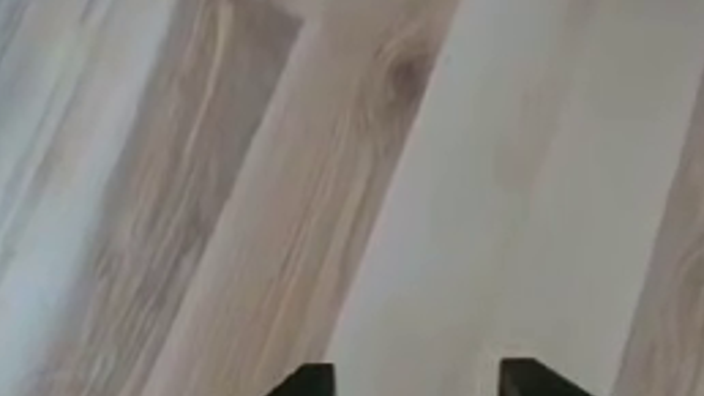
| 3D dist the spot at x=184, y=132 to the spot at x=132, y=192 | 2.4cm. |
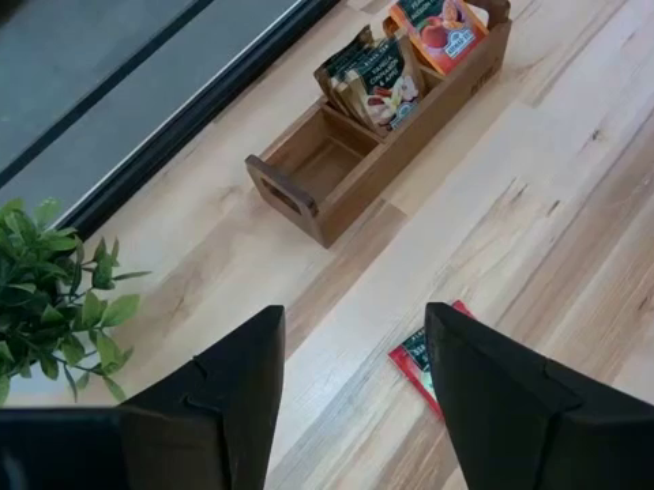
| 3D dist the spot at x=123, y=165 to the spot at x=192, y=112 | 8.5cm. |
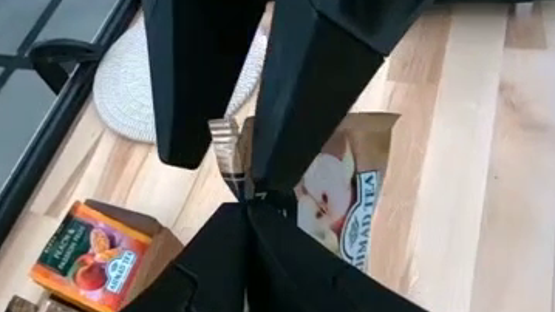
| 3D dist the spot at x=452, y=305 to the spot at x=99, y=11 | 213.7cm. |
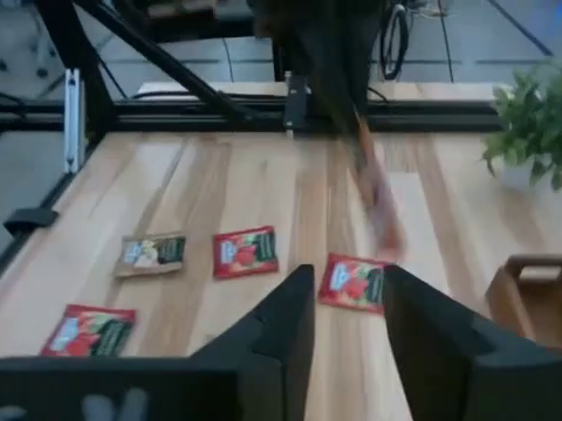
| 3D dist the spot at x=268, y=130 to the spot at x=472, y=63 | 259.7cm. |
